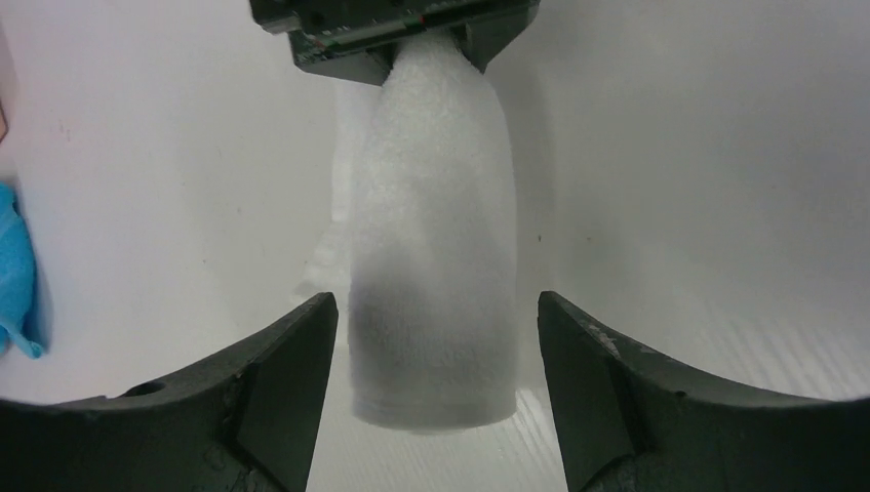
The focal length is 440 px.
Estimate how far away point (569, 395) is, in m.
0.11
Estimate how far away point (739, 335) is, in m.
0.16
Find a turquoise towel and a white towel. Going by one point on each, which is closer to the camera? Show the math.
Turquoise towel: at (16, 250), depth: about 36.0 cm
White towel: at (433, 210), depth: about 14.5 cm
Compare the depths: 14.5 < 36.0
Answer: white towel
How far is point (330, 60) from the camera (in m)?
0.13
